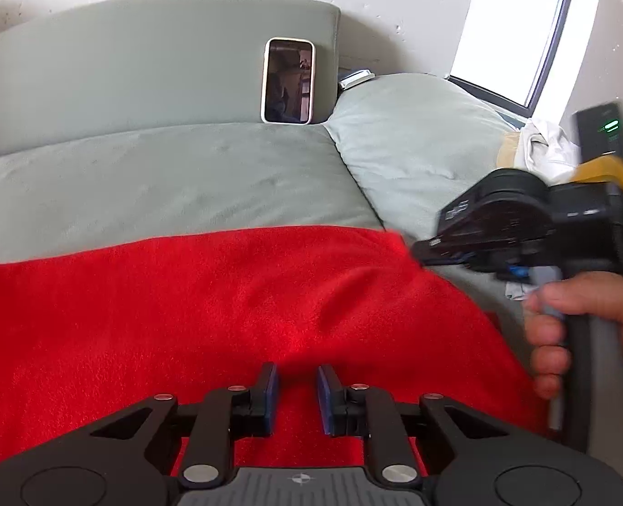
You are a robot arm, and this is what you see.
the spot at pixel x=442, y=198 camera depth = 33.4 centimetres
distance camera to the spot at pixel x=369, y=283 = 21.5 centimetres
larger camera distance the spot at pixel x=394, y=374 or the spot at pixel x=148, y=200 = The spot at pixel x=148, y=200
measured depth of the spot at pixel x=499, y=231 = 16.1 centimetres
